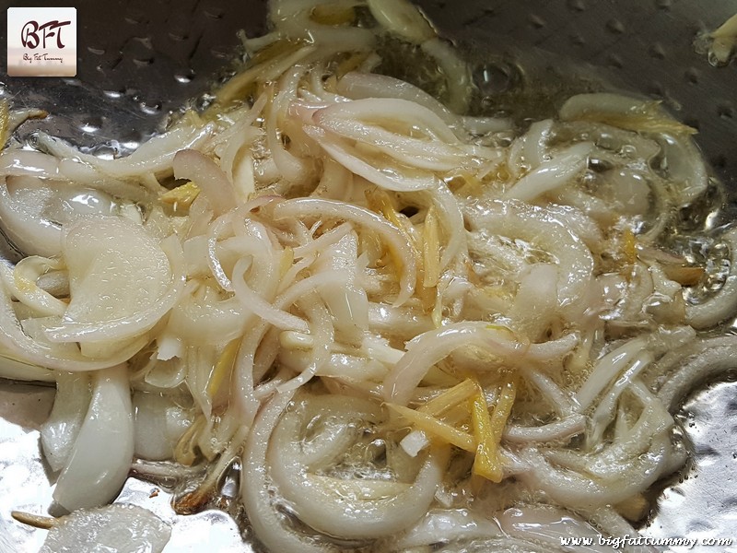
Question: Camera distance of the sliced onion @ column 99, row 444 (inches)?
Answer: 8.7

